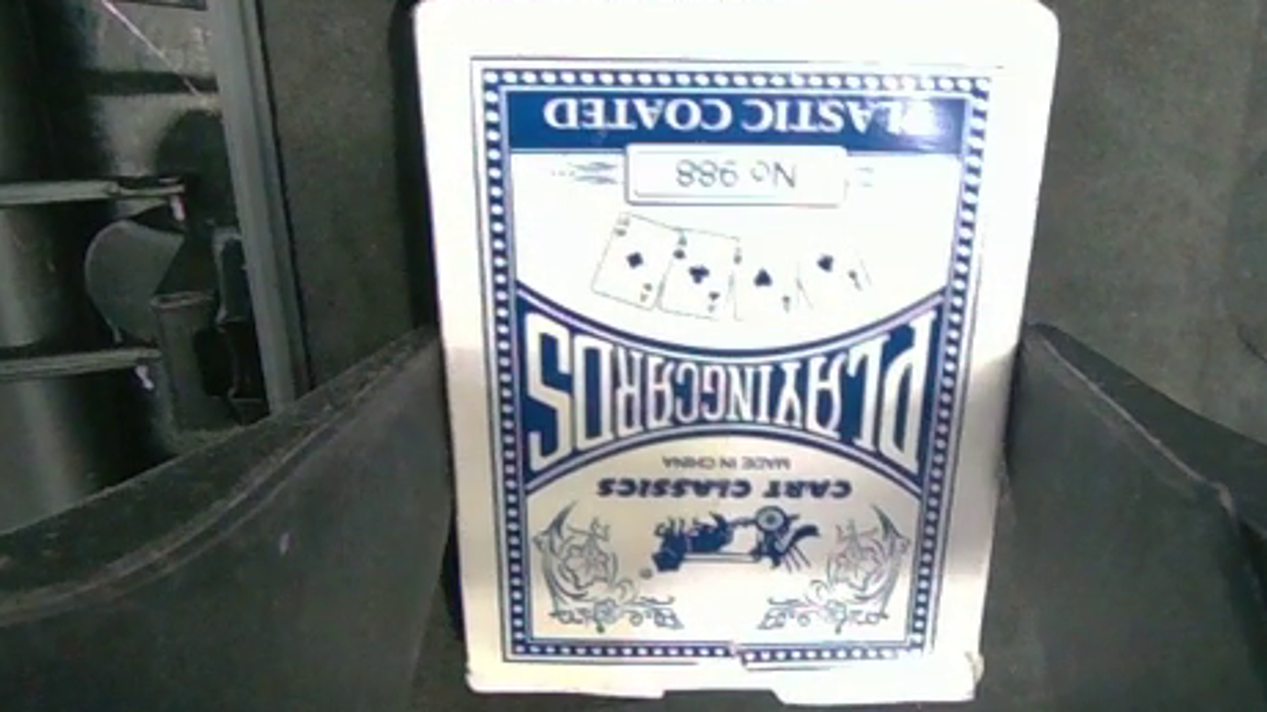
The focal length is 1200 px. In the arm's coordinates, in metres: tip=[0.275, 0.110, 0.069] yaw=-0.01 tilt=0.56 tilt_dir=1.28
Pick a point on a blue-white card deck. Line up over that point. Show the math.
Blue-white card deck: at (737, 149)
Spot straight below the gripper: (729, 343)
Gap right in the picture ≈ -0.002 m
Gap up in the picture ≈ 0.032 m
Picture right, in the arm's axes = (cos(yaw), sin(yaw)) = (cos(-0.01), sin(-0.01)) = (1.000, -0.010)
Picture up, in the arm's axes = (-sin(yaw), cos(yaw)) = (0.010, 1.000)
Move = gap right · picture right + gap up · picture up = -0.002 · (1.000, -0.010) + 0.032 · (0.010, 1.000) = (-0.002, 0.032) m
New position = tip + move = (0.275, 0.110) + (-0.002, 0.032) = (0.273, 0.142) m
Length of the move = √((-0.002)² + 0.032²) = 0.032 m
Lined up already (within 0.02 m)? 0.032 ≥ 0.02, so no
